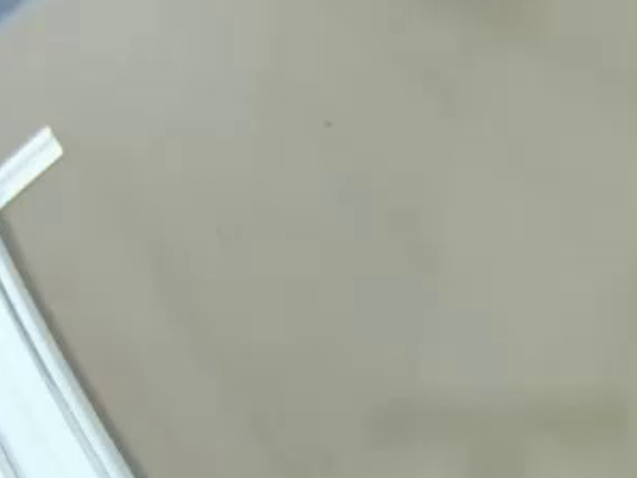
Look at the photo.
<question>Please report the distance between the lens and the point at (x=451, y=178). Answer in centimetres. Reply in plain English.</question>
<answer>Relative to the camera, the point at (x=451, y=178) sits at a depth of 27.3 centimetres.</answer>
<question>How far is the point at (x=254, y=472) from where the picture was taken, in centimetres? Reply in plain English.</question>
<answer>The depth of the point at (x=254, y=472) is 25.8 centimetres.</answer>
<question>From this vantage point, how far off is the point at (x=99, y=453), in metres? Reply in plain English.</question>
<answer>The point at (x=99, y=453) appears at a camera distance of 0.269 metres.</answer>
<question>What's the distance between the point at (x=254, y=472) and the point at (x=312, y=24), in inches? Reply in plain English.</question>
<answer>The actual distance between the point at (x=254, y=472) and the point at (x=312, y=24) is close to 6.9 inches.</answer>
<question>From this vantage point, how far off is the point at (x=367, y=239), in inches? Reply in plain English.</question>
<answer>The range from the camera to the point at (x=367, y=239) is 10.8 inches.</answer>
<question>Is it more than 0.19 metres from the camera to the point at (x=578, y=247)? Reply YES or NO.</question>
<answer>YES</answer>
